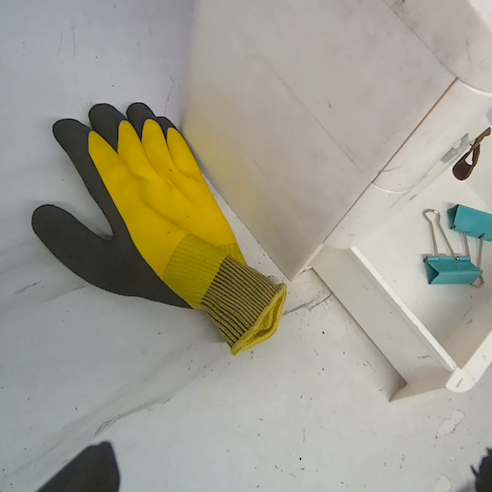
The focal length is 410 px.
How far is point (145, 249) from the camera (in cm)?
31.0
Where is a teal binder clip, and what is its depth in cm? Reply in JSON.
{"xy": [450, 270], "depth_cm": 42.2}
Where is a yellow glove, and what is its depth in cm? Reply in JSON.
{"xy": [181, 232], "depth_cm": 31.9}
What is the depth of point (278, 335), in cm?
34.3
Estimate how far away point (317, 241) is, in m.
0.307
